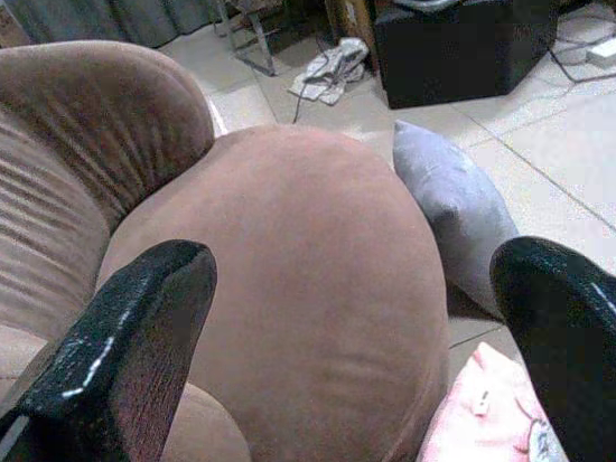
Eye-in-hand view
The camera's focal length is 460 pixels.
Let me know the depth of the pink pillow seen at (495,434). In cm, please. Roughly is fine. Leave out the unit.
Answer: 44
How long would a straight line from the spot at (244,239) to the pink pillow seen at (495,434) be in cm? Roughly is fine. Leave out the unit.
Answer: 39
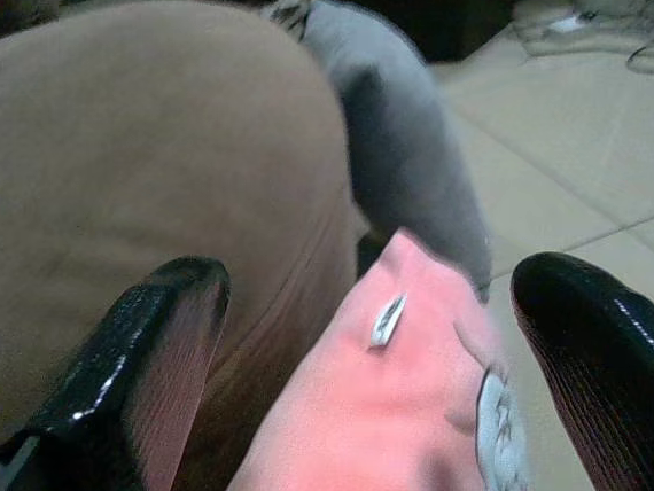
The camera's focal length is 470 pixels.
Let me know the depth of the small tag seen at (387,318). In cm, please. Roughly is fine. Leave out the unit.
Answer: 22
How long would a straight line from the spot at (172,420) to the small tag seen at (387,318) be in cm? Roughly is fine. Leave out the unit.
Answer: 16
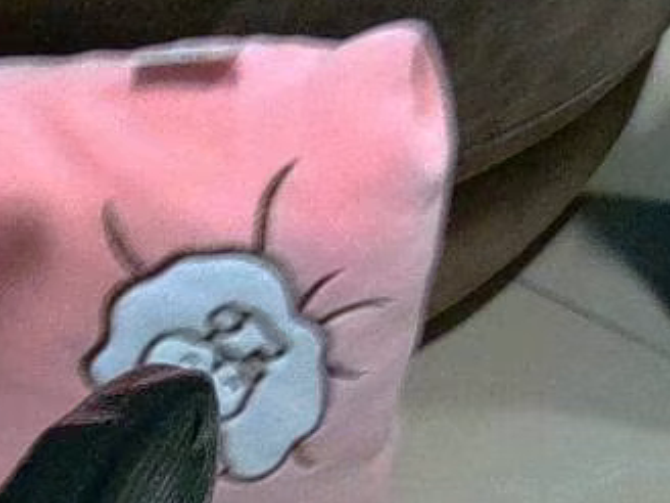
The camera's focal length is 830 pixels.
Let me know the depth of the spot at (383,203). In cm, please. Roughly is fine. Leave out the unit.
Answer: 25
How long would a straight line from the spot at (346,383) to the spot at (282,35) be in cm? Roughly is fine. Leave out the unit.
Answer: 12
